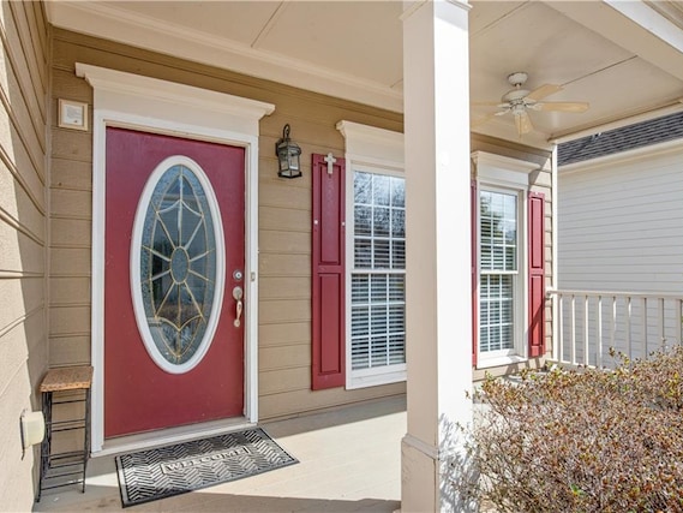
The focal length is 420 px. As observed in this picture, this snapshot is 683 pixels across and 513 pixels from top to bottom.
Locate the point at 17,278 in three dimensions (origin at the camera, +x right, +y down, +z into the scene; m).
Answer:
(-1.14, 0.08, 1.48)

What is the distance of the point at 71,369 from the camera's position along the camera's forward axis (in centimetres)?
235

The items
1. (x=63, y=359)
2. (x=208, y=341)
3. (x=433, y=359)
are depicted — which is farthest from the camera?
(x=208, y=341)

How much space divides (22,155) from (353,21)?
1995mm

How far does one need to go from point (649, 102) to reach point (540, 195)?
1324 mm

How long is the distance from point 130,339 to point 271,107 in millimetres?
1849

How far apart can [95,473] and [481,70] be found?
12.3ft

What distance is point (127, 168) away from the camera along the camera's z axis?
2667mm

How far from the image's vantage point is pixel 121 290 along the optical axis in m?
2.63

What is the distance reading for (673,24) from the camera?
2.67 m

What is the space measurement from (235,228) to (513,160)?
10.4 feet

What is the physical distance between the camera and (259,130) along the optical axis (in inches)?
121

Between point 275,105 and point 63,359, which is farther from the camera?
point 275,105

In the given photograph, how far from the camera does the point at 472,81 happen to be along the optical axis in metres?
3.50

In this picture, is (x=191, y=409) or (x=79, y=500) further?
(x=191, y=409)

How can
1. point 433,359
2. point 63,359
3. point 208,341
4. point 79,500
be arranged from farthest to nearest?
point 208,341
point 63,359
point 79,500
point 433,359

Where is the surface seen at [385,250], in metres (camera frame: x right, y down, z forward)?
(0.40, -0.05, 3.76)

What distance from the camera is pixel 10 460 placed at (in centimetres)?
134

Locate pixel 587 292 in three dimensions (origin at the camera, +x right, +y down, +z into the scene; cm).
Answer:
(270, 40, 458)

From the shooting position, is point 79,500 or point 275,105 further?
point 275,105

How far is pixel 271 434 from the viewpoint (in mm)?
2816

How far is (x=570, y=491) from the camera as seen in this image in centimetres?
117

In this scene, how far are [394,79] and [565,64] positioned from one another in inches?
52.0
